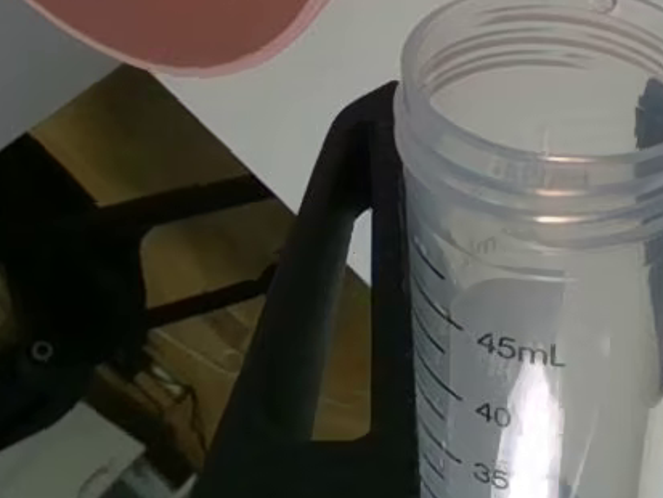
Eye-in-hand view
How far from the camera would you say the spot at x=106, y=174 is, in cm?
208.9 cm
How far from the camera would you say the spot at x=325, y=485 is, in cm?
7.7 cm
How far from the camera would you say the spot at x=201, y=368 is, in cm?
222.7 cm
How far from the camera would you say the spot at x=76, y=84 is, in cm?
83.1 cm
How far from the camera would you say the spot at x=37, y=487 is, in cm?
259.9 cm
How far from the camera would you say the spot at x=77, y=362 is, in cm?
127.5 cm
